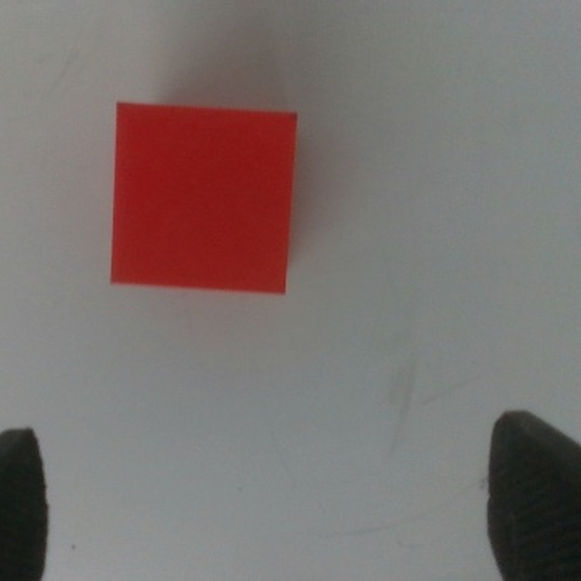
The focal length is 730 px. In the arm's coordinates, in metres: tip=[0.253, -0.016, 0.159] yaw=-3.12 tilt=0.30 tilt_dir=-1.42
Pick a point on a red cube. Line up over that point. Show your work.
Red cube: at (202, 158)
Spot straight below the gripper: (283, 343)
Offset right in the picture ~ -0.019 m
Offset up in the picture ~ 0.058 m
Picture right, in the arm's axes = (cos(yaw), sin(yaw)) = (cos(-3.12), sin(-3.12)) = (-1.000, -0.022)
Picture up, in the arm's axes = (-sin(yaw), cos(yaw)) = (0.022, -1.000)
Move = offset right * picture right + offset up * picture up = -0.019 * (-1.000, -0.022) + 0.058 * (0.022, -1.000) = (0.020, -0.058) m
Target = tip + move = (0.253, -0.016) + (0.020, -0.058) = (0.273, -0.074) m
Length of the move = sqrt(0.020**2 + (-0.058)**2) = 0.061 m
Lined up to begin with (within 0.02 m)? 0.061 >= 0.02, so no
